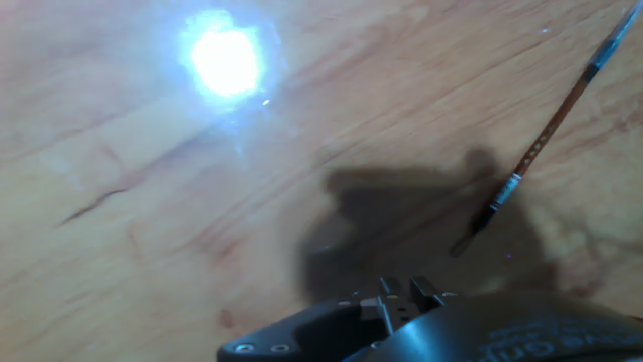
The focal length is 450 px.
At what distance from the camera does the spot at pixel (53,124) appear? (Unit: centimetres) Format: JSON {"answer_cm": 35}
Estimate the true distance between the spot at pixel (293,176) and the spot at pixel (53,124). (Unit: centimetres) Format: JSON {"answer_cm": 19}
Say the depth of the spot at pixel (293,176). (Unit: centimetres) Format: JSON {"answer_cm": 38}
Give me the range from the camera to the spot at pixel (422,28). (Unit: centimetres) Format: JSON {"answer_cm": 38}
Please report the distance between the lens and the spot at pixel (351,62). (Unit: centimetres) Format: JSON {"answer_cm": 37}
